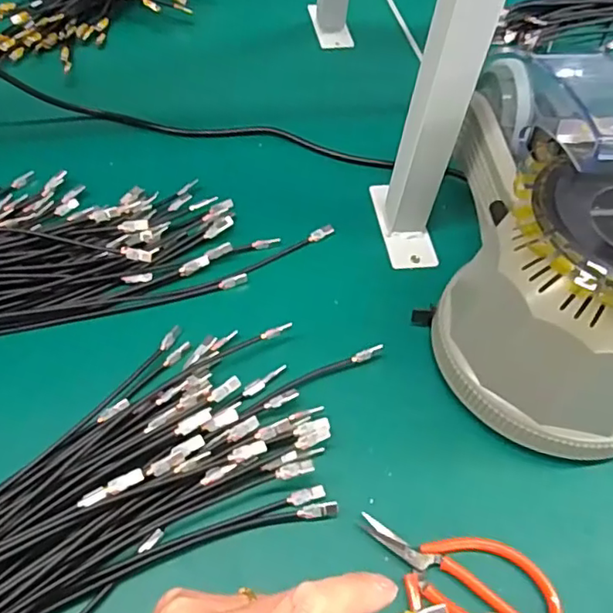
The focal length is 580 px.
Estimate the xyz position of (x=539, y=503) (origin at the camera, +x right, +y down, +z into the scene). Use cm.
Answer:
(14.5, 12.3, 37.6)

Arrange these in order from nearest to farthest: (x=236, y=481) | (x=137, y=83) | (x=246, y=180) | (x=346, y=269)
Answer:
(x=236, y=481) < (x=346, y=269) < (x=246, y=180) < (x=137, y=83)

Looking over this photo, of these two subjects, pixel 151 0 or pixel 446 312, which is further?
pixel 151 0

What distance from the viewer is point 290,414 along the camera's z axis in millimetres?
386

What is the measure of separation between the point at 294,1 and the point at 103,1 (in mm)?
238

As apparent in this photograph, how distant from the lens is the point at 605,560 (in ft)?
1.186

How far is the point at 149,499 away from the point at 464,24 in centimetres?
34.5

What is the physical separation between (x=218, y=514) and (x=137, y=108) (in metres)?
0.451

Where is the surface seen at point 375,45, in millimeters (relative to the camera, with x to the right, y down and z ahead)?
(82, -316, 704)

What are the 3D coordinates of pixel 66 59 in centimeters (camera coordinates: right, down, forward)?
(-27.4, -28.2, 63.8)

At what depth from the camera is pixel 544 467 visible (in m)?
0.388

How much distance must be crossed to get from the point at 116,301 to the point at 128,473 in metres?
0.156

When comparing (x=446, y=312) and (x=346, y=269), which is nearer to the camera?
(x=446, y=312)

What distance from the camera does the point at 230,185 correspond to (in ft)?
1.744

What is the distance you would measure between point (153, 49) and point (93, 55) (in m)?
0.070

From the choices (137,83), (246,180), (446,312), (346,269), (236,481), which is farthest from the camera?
(137,83)

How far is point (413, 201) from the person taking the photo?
465mm

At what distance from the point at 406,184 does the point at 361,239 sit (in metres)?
0.068

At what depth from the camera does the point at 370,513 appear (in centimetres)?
36.3

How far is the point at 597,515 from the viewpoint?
0.377 m

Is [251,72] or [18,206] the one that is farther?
[251,72]

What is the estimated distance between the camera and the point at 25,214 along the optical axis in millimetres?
490

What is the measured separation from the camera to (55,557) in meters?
0.322
